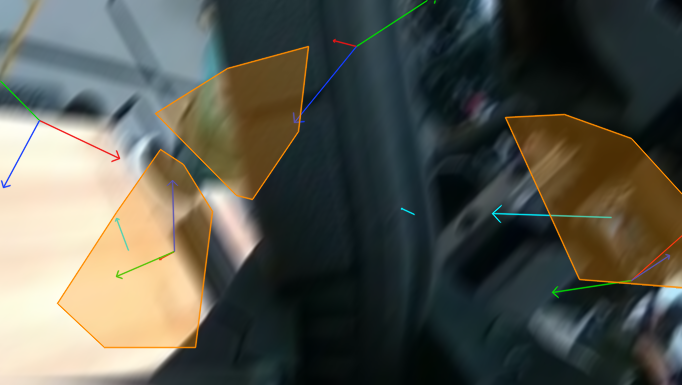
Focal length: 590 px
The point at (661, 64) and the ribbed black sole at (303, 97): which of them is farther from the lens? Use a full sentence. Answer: In this photo, of the point at (661, 64) and the ribbed black sole at (303, 97), the more distant one is the point at (661, 64).
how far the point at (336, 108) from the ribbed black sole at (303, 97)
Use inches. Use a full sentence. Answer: The ribbed black sole at (303, 97) lies at a distance from the point at (336, 108) of about 0.2 in.
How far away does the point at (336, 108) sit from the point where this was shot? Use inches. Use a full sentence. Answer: Measured from the camera, the point at (336, 108) is 3.0 in away.
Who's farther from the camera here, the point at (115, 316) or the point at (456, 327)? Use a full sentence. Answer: Between the point at (115, 316) and the point at (456, 327), the one lying at greater depth is the point at (115, 316).
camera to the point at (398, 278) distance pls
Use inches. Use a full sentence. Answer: From the look of it, the point at (398, 278) is 3.0 in from the camera.
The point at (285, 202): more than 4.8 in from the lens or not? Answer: No.
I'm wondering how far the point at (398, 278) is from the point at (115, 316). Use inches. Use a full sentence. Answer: The direct distance between the point at (115, 316) and the point at (398, 278) works out to 12.6 in.
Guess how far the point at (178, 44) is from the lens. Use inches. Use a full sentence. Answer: In camera coordinates, the point at (178, 44) has a depth of 133.7 in.
